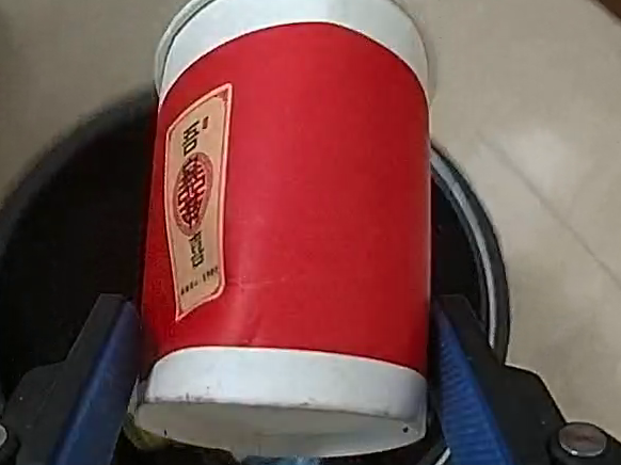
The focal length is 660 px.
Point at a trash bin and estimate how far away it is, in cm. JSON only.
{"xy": [66, 241], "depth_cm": 33.5}
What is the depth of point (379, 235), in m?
0.10
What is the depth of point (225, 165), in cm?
10.4
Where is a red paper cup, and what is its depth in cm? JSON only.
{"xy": [285, 289], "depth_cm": 9.1}
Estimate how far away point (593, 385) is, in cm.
46.2
